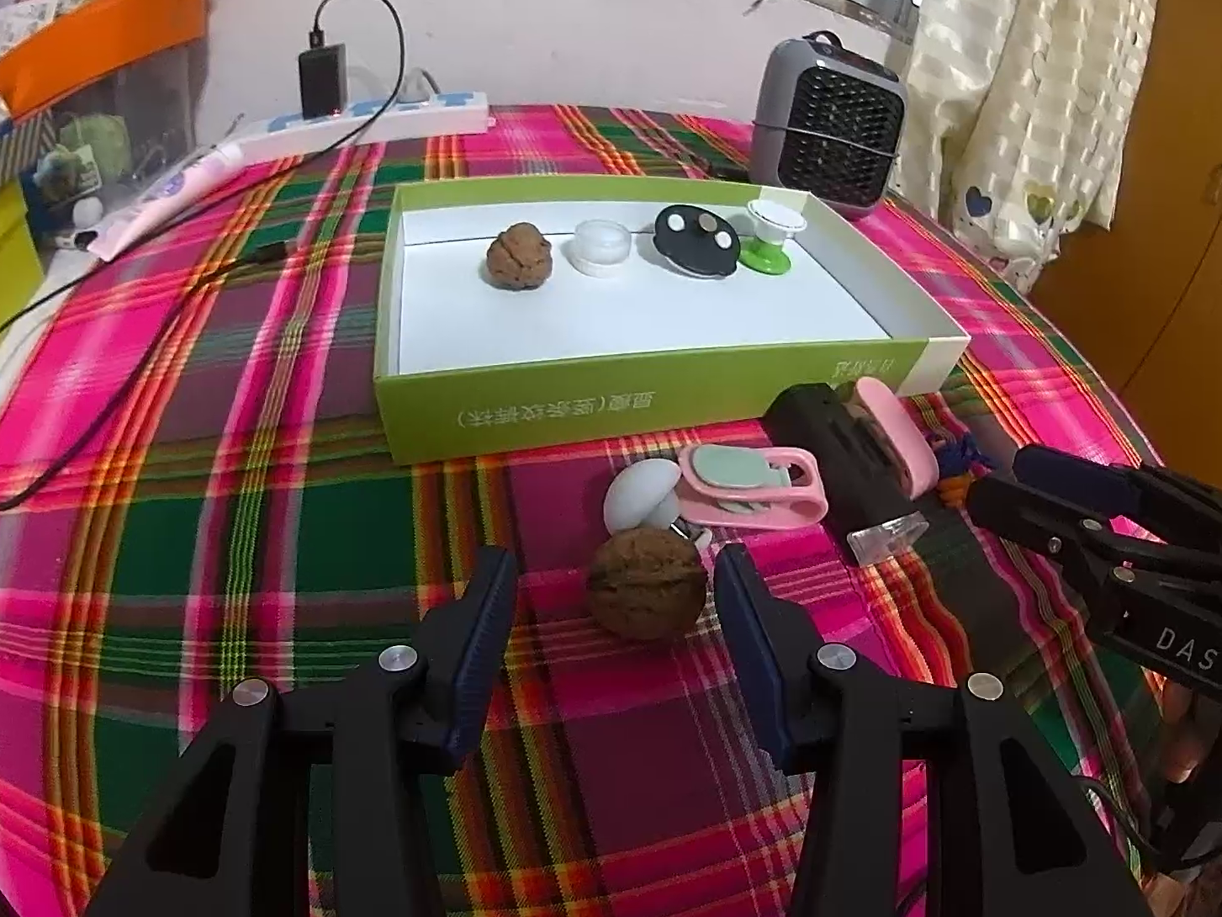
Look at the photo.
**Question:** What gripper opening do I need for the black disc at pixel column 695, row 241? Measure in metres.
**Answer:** 0.047 metres.

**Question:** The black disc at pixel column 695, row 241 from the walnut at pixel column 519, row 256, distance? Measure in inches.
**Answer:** 3.7 inches.

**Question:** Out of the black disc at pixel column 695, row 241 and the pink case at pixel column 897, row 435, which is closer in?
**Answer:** The pink case.

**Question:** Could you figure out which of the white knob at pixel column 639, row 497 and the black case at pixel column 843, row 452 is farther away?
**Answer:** The black case.

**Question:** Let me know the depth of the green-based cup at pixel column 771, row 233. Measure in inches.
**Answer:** 10.0 inches.

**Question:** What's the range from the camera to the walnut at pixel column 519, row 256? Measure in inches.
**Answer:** 8.0 inches.

